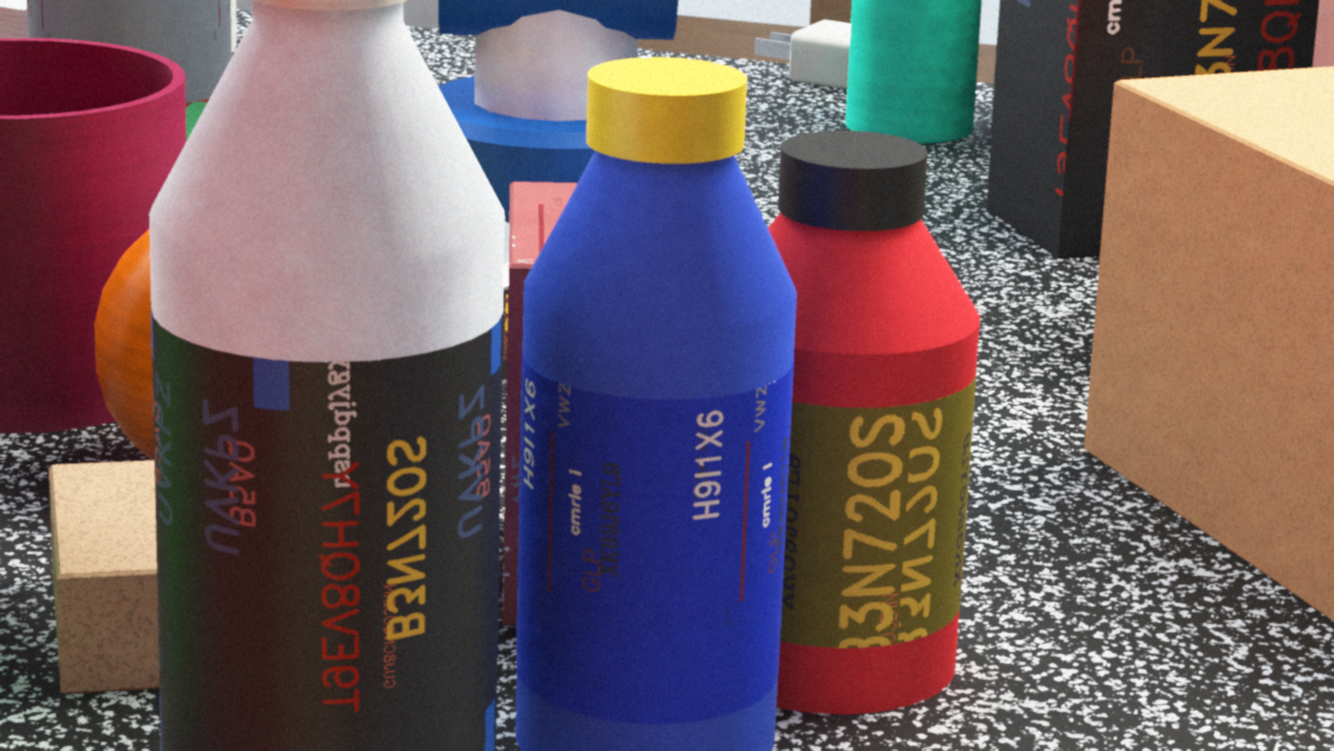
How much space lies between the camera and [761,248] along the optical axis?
0.583 m

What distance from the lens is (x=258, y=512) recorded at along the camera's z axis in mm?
532

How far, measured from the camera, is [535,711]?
1.996 ft

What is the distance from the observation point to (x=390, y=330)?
0.523 metres

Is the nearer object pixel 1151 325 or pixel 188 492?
pixel 188 492

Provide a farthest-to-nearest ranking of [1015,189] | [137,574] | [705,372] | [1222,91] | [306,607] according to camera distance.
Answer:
1. [1015,189]
2. [1222,91]
3. [137,574]
4. [705,372]
5. [306,607]

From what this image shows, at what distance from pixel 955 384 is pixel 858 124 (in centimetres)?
47.4

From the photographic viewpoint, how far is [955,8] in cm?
107.0

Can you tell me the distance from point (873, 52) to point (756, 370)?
0.513m

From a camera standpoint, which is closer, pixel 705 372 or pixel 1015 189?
pixel 705 372

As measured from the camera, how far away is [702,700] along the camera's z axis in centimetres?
59.7

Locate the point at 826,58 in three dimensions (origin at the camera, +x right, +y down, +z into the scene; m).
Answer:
(0.060, -0.119, 1.154)

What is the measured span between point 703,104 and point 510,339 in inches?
4.01

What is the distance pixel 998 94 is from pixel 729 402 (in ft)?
1.415

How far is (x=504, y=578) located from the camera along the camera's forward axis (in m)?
0.671

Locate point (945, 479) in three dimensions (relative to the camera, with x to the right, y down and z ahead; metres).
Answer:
(0.057, 0.021, 0.632)

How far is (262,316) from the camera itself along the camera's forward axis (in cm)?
52.0

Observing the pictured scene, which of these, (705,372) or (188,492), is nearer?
(188,492)

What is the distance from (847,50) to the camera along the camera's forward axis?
1.148 metres

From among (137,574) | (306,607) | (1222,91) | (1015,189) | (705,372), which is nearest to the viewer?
(306,607)

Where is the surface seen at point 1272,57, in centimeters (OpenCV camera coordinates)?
(18.7, -9.8, 95.4)

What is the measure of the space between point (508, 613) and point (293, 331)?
16.7 centimetres

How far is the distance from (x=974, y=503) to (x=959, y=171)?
0.313 m
